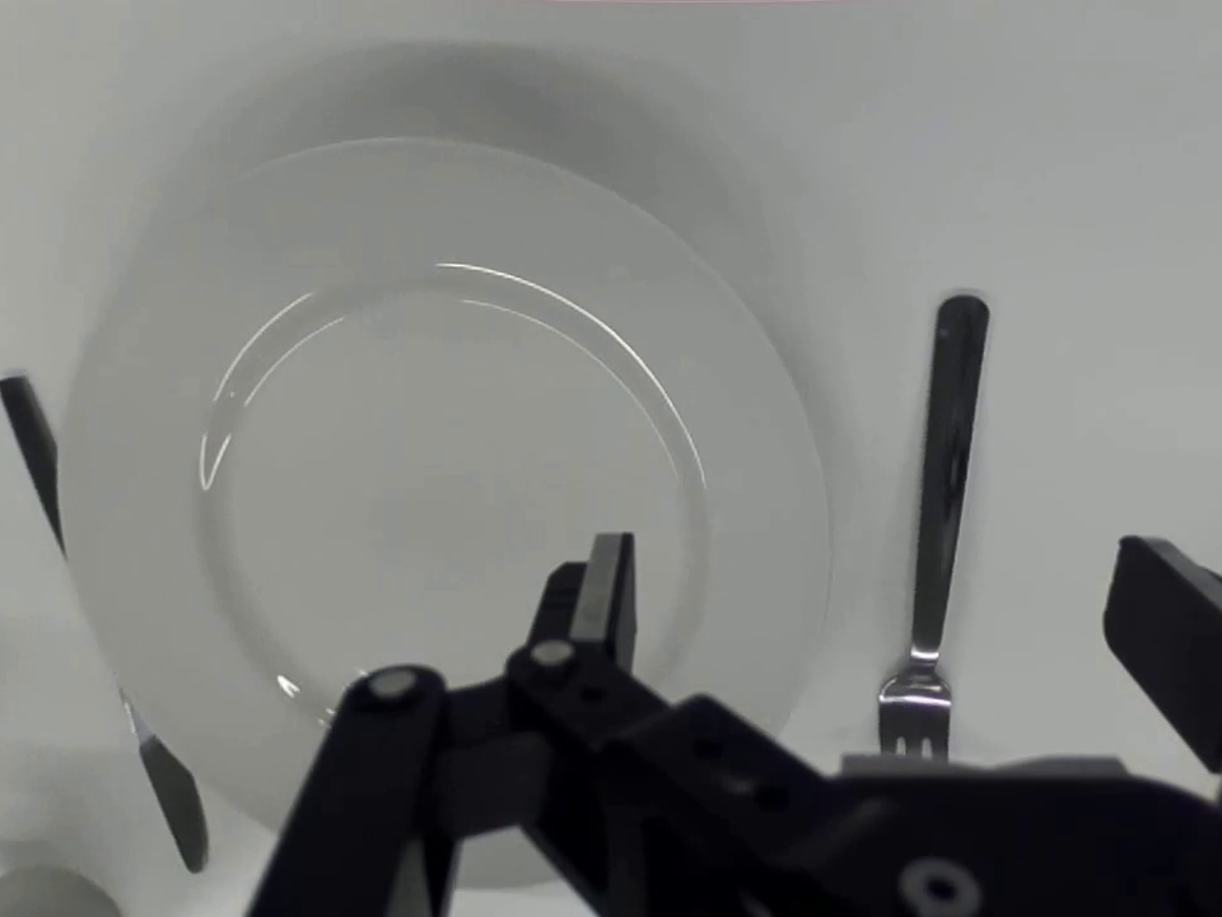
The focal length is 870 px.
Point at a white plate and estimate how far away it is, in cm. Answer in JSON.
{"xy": [429, 373], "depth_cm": 29.0}
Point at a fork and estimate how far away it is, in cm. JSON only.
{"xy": [915, 696], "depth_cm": 30.5}
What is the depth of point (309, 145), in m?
0.282
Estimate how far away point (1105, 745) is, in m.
0.304
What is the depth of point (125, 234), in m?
0.294
